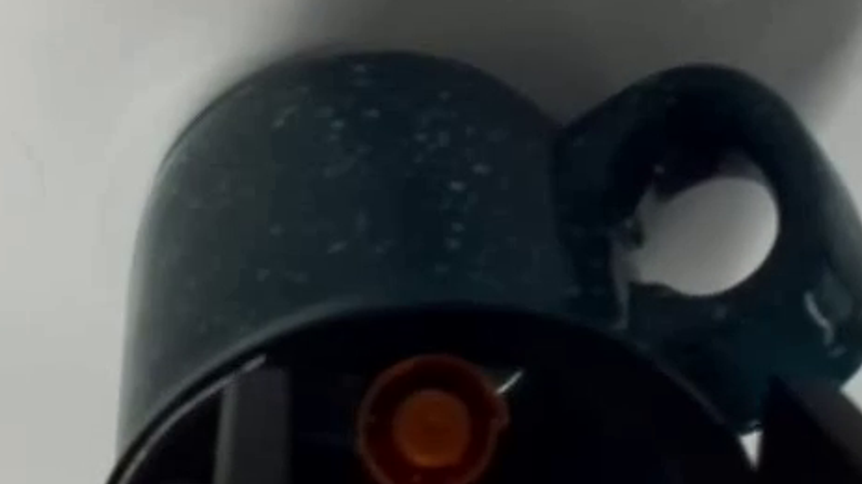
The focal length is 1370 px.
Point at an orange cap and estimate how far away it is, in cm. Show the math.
Location: (434, 417)
Opposite edges: (375, 481), (483, 373)
Size in the image = sqrt((483 - 375)^2 + (481 - 373)^2) = 153 px
Physical size ≈ 2.0 cm
Depth = focal length * physical size / size in the image = 1370 * 2.0 / 153 = 17.9 cm
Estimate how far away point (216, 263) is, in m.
0.213
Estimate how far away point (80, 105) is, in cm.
26.3
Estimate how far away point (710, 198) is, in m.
0.276
